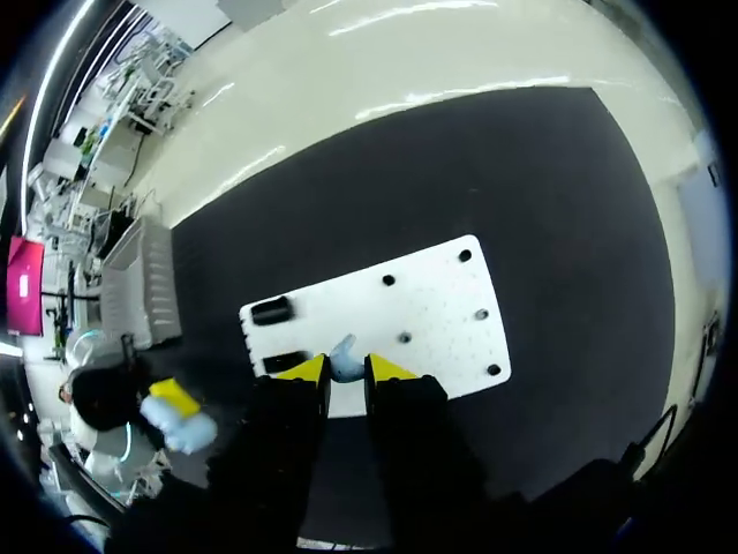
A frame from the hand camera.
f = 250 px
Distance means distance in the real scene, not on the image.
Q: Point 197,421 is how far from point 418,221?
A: around 27.4 cm
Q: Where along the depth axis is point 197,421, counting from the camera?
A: around 12.6 cm
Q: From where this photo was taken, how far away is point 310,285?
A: around 27.5 cm
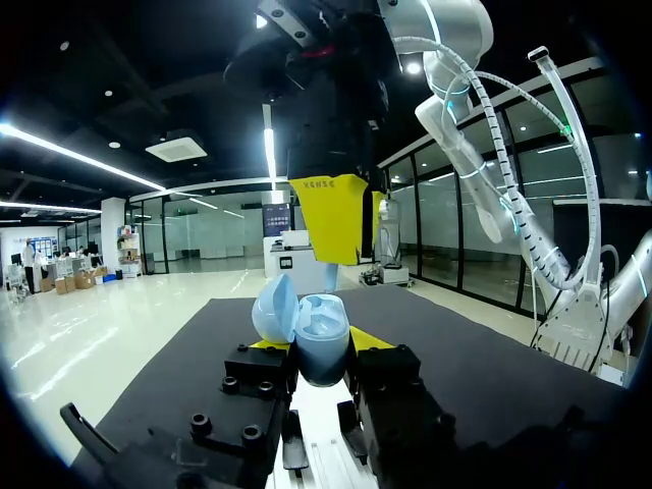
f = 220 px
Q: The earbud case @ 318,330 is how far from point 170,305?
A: around 320.8 cm
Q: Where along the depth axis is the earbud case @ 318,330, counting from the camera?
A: around 9.4 cm
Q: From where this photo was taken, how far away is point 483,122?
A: around 190.6 cm
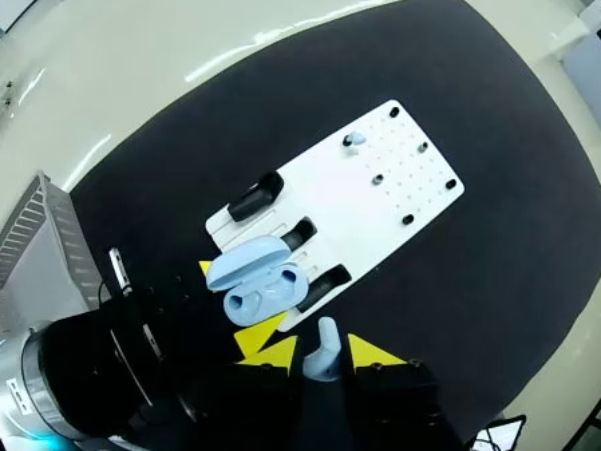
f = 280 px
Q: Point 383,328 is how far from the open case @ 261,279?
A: around 21.8 cm
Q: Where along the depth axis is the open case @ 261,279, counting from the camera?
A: around 15.1 cm
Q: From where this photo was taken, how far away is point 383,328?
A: around 31.0 cm
